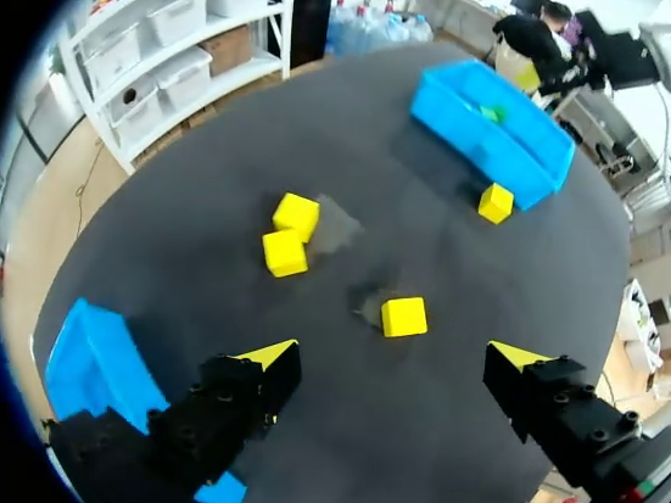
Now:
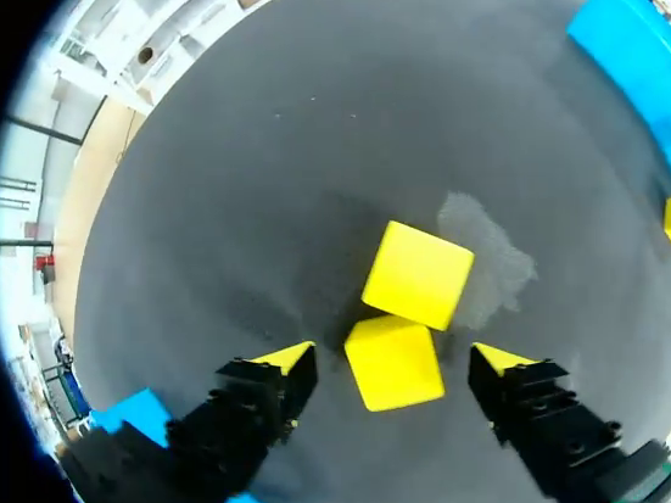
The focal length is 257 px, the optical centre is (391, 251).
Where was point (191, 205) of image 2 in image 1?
[195, 195]
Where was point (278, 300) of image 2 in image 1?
[234, 237]
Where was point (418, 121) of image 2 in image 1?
[307, 165]
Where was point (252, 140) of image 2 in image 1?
[233, 169]
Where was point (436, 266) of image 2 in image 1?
[302, 206]
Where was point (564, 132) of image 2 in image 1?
[386, 165]
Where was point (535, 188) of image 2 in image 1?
[362, 191]
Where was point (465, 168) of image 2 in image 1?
[326, 184]
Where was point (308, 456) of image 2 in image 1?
[232, 344]
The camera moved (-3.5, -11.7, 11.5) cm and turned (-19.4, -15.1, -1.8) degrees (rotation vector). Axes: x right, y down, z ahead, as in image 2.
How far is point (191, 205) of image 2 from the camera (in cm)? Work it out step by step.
In image 1: (195, 195)
Lens distortion: too large to triangulate
Depth by eye ≈ 11.5 cm
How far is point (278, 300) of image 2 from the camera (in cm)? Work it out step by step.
In image 1: (234, 237)
Lens distortion: too large to triangulate
Depth by eye ≈ 11.5 cm
